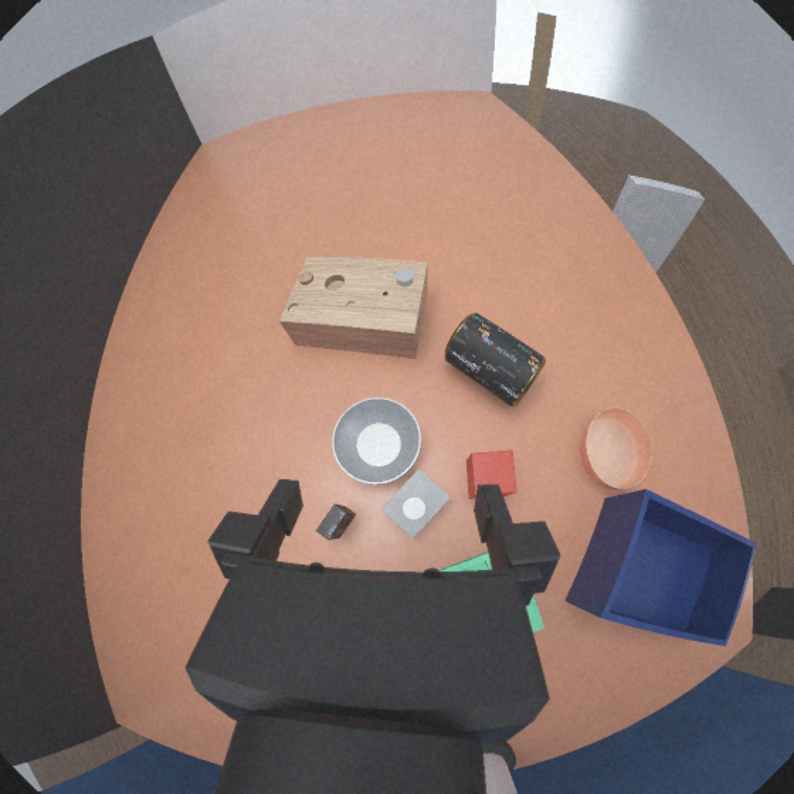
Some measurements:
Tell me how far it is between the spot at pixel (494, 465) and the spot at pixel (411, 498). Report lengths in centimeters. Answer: About 9.6 centimeters.
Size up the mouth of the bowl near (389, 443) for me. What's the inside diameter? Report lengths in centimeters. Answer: About 10.0 centimeters.
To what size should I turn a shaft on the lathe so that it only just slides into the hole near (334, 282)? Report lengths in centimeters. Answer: About 2.9 centimeters.
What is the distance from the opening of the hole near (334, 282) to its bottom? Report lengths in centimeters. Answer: About 1.3 centimeters.
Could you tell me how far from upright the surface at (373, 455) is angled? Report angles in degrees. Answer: About 90°.
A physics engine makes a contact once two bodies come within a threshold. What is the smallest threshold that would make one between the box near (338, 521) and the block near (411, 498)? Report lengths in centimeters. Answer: About 3.2 centimeters.
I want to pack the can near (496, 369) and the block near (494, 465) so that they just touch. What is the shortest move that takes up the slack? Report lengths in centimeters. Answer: About 5.7 centimeters.
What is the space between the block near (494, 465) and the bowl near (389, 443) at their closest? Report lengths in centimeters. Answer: About 5.7 centimeters.
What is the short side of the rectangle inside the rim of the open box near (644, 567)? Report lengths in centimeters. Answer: About 12.5 centimeters.
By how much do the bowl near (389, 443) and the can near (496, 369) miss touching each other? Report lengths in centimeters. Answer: About 7.9 centimeters.
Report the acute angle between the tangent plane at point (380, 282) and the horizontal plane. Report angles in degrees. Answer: About 0°.
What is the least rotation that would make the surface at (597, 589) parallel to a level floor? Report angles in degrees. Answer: About 90°.
